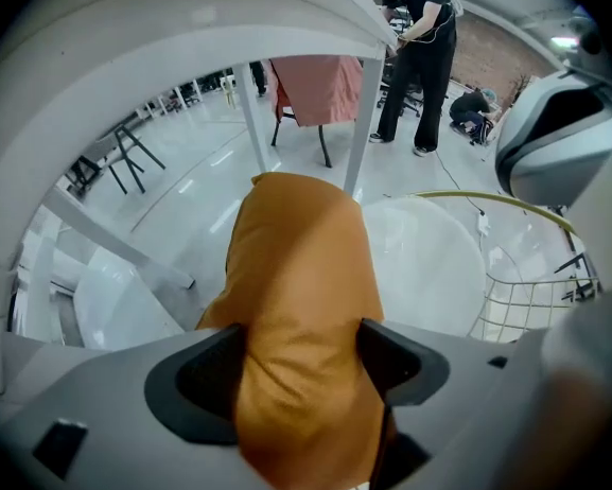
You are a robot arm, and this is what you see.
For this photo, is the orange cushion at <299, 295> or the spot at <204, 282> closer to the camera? The orange cushion at <299, 295>
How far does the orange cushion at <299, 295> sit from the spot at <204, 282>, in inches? 30.6 inches
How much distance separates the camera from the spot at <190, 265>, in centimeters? 71.9 centimeters
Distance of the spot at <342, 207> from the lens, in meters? 0.147 meters
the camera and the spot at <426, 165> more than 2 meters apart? No
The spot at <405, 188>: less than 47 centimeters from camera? No
